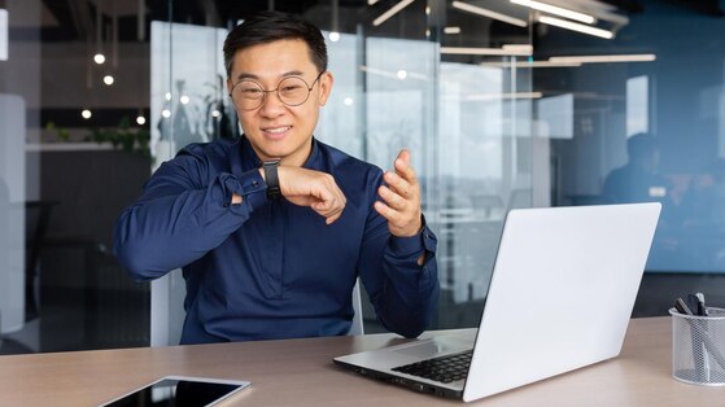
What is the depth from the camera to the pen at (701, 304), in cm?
114.0
